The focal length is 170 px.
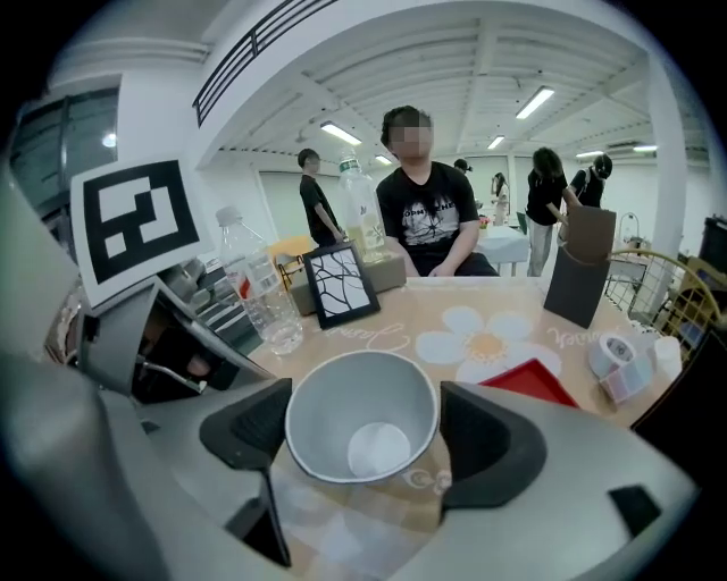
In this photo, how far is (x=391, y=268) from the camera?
1.140 ft

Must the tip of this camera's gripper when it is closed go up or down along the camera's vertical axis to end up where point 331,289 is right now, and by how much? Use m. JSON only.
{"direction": "up", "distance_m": 0.061}

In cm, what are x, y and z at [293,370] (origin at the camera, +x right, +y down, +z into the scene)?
(-9.5, 10.3, 21.2)

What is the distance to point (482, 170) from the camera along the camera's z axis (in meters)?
3.784

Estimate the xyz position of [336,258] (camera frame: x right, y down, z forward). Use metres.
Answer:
(-0.052, -0.070, 0.323)

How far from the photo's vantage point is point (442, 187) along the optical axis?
2.026ft

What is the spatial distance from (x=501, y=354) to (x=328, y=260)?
30.8cm

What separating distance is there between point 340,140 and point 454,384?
433.9 cm

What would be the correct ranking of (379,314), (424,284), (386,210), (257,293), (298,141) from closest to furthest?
(257,293) → (379,314) → (424,284) → (386,210) → (298,141)

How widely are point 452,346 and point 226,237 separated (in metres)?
0.314

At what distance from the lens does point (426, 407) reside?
0.259ft

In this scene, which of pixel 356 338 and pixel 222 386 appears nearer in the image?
pixel 222 386

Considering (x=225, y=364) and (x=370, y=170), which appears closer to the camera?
(x=225, y=364)

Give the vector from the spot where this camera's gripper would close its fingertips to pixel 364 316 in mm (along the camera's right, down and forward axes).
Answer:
(7, -15, 189)

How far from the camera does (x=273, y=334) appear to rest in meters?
0.231

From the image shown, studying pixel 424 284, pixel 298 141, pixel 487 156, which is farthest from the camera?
pixel 487 156

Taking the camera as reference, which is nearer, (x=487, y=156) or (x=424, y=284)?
(x=424, y=284)

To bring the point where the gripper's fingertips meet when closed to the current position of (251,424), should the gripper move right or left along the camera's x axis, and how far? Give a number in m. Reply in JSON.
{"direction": "left", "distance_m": 0.038}

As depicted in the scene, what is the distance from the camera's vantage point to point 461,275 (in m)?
0.596

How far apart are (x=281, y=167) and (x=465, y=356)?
4289 millimetres

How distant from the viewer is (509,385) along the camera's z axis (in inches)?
4.78

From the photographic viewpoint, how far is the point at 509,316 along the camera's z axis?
0.684ft

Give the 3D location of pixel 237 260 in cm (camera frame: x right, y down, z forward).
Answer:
(-15.4, -4.2, 18.0)

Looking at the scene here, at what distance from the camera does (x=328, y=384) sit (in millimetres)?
96

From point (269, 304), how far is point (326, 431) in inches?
7.03

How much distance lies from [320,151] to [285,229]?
2047 mm

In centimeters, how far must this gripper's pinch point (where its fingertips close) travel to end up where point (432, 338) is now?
14.6
